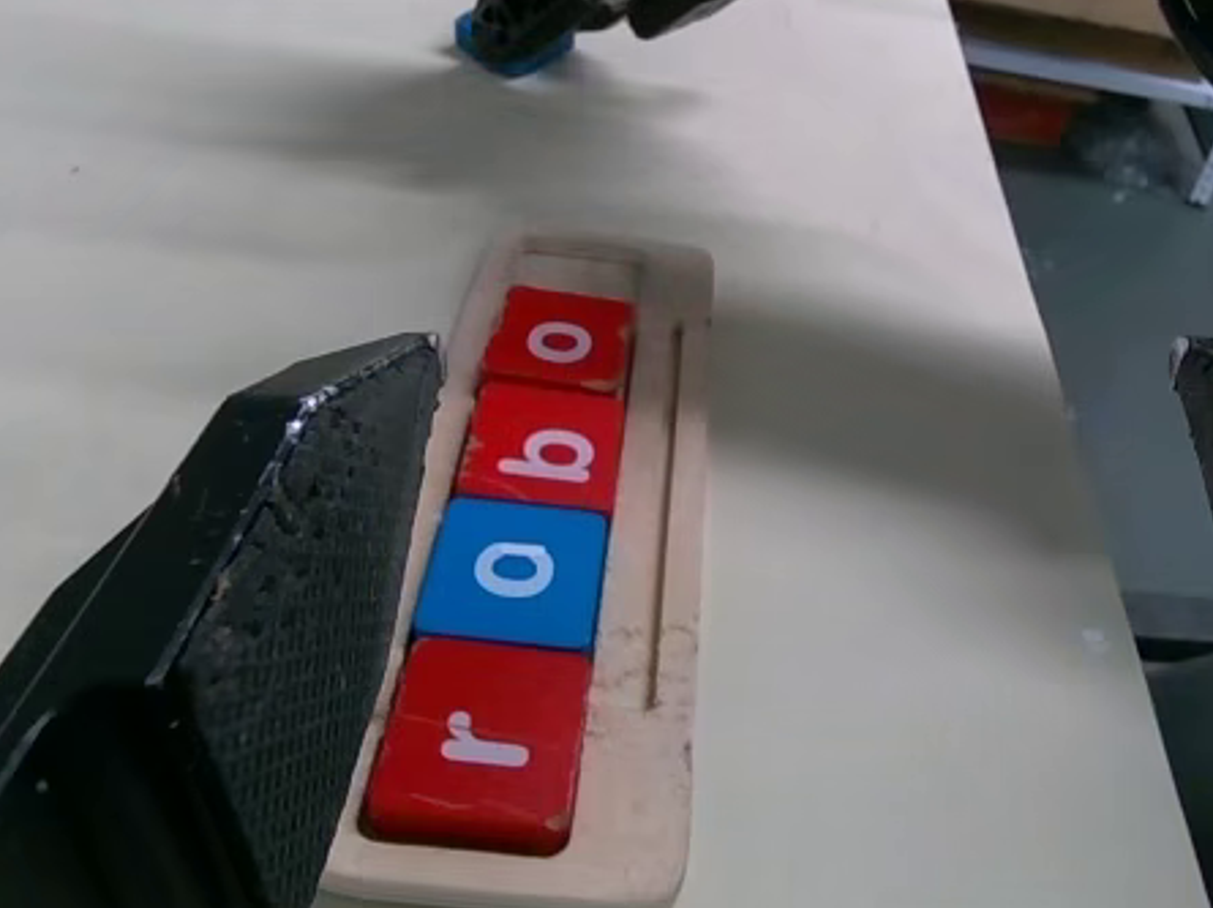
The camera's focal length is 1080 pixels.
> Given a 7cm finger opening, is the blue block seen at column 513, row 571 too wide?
no
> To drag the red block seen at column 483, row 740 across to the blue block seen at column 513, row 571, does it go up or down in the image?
up
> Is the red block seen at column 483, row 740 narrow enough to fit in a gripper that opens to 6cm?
yes
